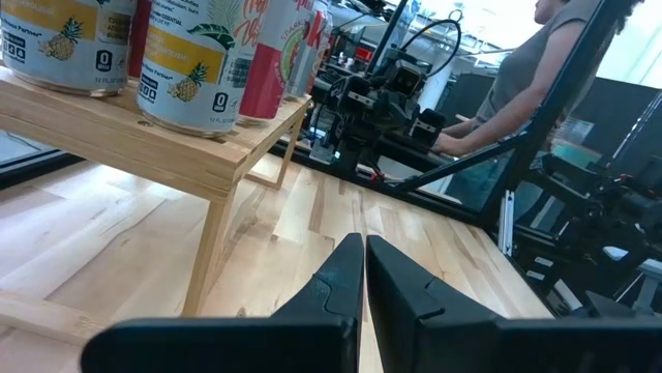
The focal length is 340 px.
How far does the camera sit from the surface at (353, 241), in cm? It's 9.6 cm away.
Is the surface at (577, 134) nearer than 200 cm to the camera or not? no
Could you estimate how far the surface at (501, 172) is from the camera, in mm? Looks like 799 mm.
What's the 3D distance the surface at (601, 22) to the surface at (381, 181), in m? Roughly 0.524 m.
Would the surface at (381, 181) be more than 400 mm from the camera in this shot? yes
